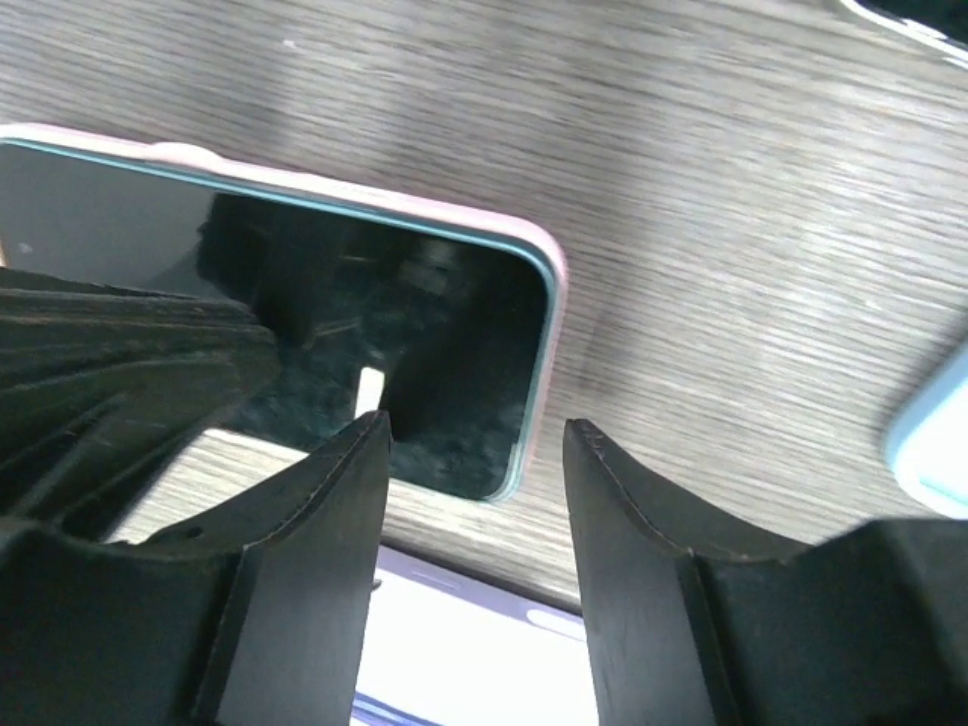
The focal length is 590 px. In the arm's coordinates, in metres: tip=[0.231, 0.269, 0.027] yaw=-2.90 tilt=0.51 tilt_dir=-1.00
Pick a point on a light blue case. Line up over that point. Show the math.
Light blue case: pixel (926, 445)
Spot straight below the gripper: (475, 433)
Gap right in the picture ≈ 0.106 m
Gap up in the picture ≈ 0.004 m
Picture right, in the arm's axes = (cos(yaw), sin(yaw)) = (cos(-2.90), sin(-2.90)) = (-0.971, -0.239)
Picture up, in the arm's axes = (-sin(yaw), cos(yaw)) = (0.239, -0.971)
Move = gap right × picture right + gap up × picture up = 0.106 × (-0.971, -0.239) + 0.004 × (0.239, -0.971) = (-0.102, -0.029) m
Target = tip + move = (0.231, 0.269) + (-0.102, -0.029) = (0.129, 0.240) m
Distance to move = √((-0.102)² + (-0.029)²) = 0.106 m
Lined up before the move (within 0.02 m)? 0.106 ≥ 0.02, so no
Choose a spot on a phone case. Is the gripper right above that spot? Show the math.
Phone case: pixel (176, 159)
Spot straight below the gripper: (475, 433)
Gap right in the picture ≈ -0.073 m
Gap up in the picture ≈ 0.064 m
Picture right, in the arm's axes = (cos(yaw), sin(yaw)) = (cos(-2.90), sin(-2.90)) = (-0.971, -0.239)
Picture up, in the arm's axes = (-sin(yaw), cos(yaw)) = (0.239, -0.971)
Move = gap right × picture right + gap up × picture up = -0.073 × (-0.971, -0.239) + 0.064 × (0.239, -0.971) = (0.086, -0.045) m
Target = tip + move = (0.231, 0.269) + (0.086, -0.045) = (0.317, 0.224) m
Distance to move = √(0.086² + (-0.045)²) = 0.097 m
Lined up (within 0.02 m)? 0.097 ≥ 0.02, so no
